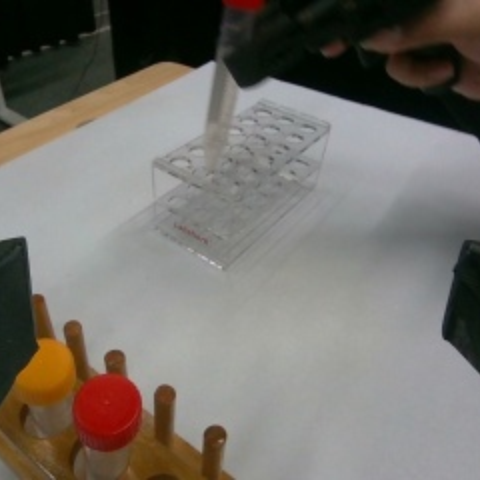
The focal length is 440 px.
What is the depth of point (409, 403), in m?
0.275
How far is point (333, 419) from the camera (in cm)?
26.6
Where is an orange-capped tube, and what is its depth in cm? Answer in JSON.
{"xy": [43, 387], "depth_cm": 14.3}
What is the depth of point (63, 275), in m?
0.349
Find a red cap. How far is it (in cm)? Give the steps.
Location: (109, 399)
Edges: (108, 375), (108, 451)
Span in pixels = 451 - 375 = 76 px
True span ~ 2.2 cm
Distance = focal length * true span / span in pixels = 440 * 2.2 / 76 = 12.7 cm
